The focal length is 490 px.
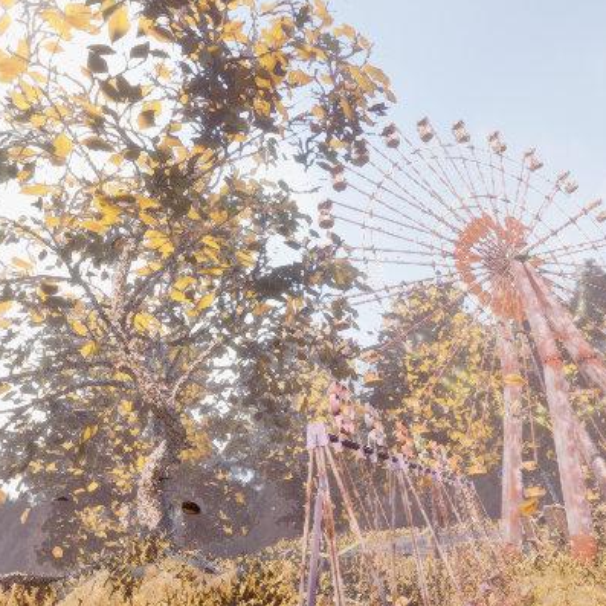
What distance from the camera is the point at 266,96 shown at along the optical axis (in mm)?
18046

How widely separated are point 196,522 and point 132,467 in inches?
484

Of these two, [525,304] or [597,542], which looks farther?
[525,304]

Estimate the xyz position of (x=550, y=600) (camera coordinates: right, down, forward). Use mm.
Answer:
(13006, 15427, 25976)

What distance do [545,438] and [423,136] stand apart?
1840 inches

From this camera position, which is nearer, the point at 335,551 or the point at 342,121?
the point at 335,551

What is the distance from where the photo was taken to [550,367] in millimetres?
42677

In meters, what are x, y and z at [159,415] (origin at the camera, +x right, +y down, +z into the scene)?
(-6.38, 4.97, 22.96)

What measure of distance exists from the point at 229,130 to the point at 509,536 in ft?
134

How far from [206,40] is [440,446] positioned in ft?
140

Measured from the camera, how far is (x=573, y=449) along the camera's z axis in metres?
38.2

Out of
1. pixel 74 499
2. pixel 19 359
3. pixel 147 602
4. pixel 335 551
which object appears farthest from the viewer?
pixel 74 499

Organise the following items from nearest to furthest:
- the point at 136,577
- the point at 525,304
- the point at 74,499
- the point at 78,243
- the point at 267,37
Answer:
the point at 78,243 < the point at 267,37 < the point at 136,577 < the point at 525,304 < the point at 74,499

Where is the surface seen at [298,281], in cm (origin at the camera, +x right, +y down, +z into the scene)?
(-15, -108, 2269)

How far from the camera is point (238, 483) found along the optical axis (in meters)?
61.9

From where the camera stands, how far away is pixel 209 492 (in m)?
59.5

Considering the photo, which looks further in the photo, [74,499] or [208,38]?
[74,499]

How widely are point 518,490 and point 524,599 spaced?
778 inches

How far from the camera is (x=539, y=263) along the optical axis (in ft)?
180

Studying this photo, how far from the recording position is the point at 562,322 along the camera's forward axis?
46.2 metres

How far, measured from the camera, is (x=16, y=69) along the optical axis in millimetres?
15592

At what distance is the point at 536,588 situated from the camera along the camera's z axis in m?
28.8

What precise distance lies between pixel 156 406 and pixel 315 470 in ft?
112
